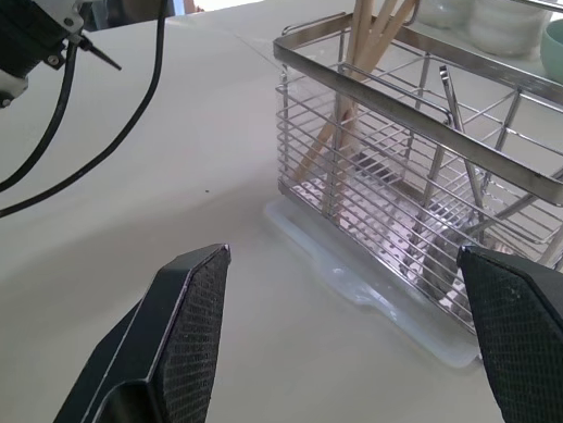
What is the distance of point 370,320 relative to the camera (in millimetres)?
292

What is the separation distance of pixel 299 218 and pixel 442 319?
0.14 meters

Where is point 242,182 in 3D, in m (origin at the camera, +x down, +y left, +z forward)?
(-0.027, 0.036, 0.402)

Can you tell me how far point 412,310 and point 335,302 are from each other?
0.173 ft

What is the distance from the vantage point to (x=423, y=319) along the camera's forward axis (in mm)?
285

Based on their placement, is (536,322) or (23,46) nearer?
(536,322)

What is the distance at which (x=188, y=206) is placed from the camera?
14.86 inches

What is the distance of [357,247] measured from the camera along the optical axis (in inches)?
13.08

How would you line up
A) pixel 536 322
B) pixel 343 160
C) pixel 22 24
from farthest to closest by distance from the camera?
pixel 343 160, pixel 22 24, pixel 536 322

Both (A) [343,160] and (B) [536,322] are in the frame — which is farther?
(A) [343,160]

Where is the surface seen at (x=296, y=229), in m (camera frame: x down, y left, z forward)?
(0.015, -0.012, 0.354)

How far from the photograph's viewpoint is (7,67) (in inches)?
9.33

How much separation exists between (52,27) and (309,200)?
216 millimetres

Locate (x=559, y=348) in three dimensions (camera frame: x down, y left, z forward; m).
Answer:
(0.021, -0.042, 0.063)

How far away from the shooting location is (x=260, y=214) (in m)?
0.37

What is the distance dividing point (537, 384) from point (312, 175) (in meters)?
0.30

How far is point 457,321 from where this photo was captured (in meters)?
0.27

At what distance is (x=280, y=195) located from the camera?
39.0 cm

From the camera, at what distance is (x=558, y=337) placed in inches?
2.50

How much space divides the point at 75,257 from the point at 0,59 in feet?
0.50

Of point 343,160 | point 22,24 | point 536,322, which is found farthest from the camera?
point 343,160

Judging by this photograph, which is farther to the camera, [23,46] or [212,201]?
[212,201]

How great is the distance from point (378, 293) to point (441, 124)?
0.445 ft
